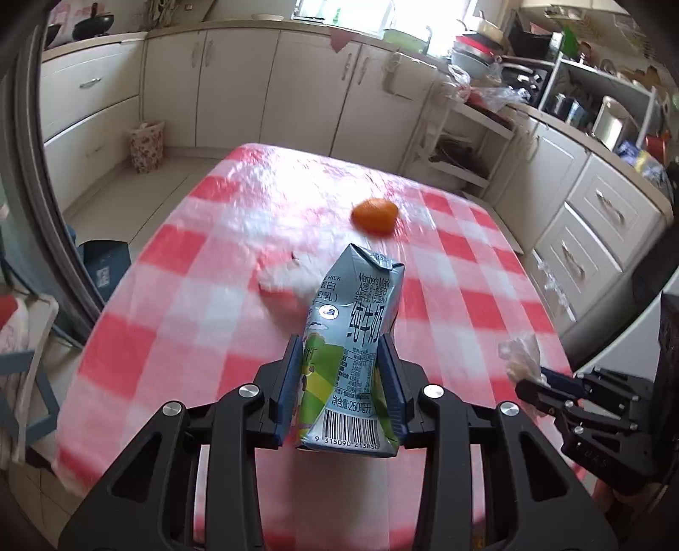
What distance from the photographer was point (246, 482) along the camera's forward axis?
4.4 centimetres

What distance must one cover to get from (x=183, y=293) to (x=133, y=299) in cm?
4.5

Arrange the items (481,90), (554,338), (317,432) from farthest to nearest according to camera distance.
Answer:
(481,90)
(554,338)
(317,432)

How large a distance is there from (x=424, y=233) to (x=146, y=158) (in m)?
1.382

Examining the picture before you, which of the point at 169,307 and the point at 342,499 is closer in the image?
the point at 342,499

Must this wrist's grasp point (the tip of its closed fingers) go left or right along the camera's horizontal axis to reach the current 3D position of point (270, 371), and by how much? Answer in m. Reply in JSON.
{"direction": "left", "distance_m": 0.025}

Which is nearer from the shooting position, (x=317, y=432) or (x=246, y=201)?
(x=317, y=432)

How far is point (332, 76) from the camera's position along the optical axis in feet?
3.067

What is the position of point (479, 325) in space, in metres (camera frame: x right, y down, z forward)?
(0.149, 0.053, 0.243)

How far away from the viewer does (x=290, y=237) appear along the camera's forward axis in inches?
10.28

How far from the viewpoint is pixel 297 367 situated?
104 mm

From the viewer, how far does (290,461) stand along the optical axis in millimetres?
121

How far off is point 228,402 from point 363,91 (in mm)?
1283

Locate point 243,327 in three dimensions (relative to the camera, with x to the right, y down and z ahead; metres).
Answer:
(-0.068, 0.038, 0.178)

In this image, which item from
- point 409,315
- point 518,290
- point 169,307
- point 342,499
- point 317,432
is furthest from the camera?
point 518,290

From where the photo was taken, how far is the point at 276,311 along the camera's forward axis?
196mm

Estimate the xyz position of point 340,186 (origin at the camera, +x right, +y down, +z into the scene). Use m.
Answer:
(0.004, -0.131, 0.368)

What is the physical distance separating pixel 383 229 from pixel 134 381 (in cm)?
29.4

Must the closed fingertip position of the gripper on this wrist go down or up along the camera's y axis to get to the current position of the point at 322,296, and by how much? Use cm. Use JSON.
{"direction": "up", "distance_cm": 2.3}

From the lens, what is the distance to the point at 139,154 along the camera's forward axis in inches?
36.72

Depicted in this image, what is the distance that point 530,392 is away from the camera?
14.0 centimetres

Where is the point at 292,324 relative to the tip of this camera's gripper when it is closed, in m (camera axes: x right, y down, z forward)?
(-0.034, 0.002, 0.061)

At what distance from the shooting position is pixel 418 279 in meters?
0.269

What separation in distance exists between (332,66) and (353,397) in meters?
1.273

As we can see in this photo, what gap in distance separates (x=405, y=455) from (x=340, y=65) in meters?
1.304

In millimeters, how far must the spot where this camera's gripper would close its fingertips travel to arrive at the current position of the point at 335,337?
7

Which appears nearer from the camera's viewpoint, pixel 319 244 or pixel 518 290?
pixel 319 244
